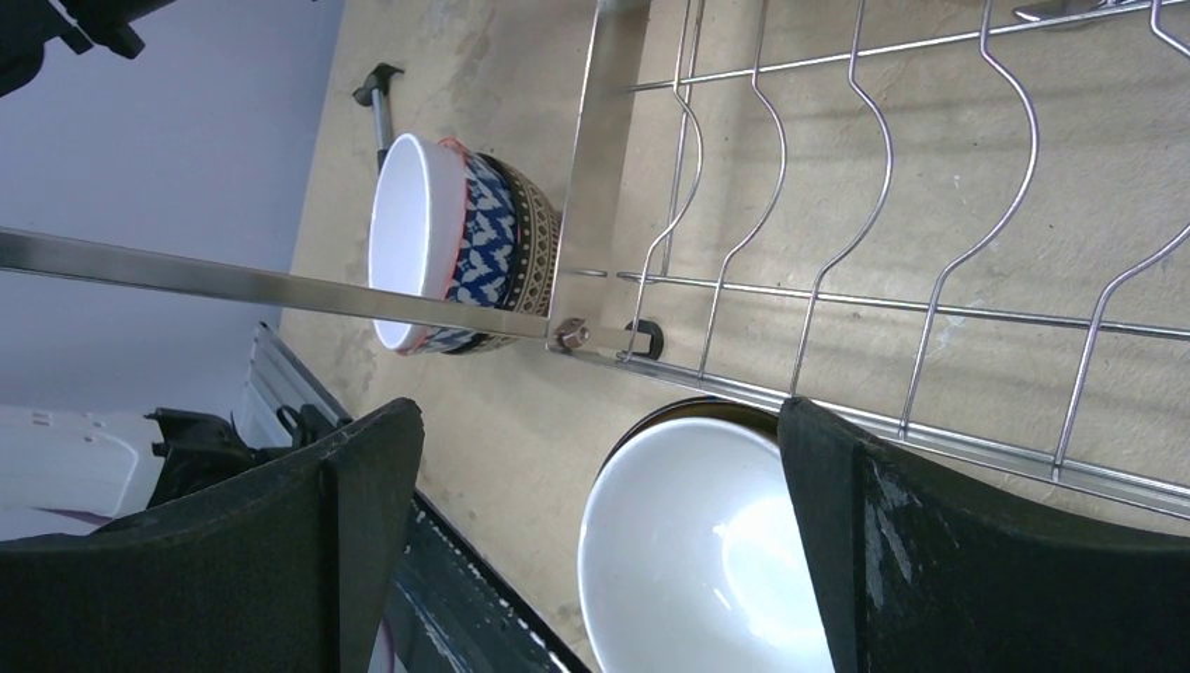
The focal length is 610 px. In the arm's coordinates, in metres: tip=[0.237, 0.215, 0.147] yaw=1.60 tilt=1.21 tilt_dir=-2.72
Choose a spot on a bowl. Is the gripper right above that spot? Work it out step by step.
Bowl: at (696, 589)
Spot straight below the gripper: (739, 414)
Offset right in the picture ≈ -0.053 m
Offset up in the picture ≈ -0.069 m
Picture right, in the arm's axes = (cos(yaw), sin(yaw)) = (cos(1.60), sin(1.60)) = (-0.029, 1.000)
Picture up, in the arm's axes = (-sin(yaw), cos(yaw)) = (-1.000, -0.029)
Move = offset right × picture right + offset up × picture up = -0.053 × (-0.029, 1.000) + (-0.069) × (-1.000, -0.029) = (0.071, -0.051) m
Goal = tip + move = (0.237, 0.215) + (0.071, -0.051) = (0.308, 0.164) m
Length of the move = √(0.071² + (-0.051)²) = 0.087 m
Lined up (within 0.02 m)? 0.087 ≥ 0.02, so no
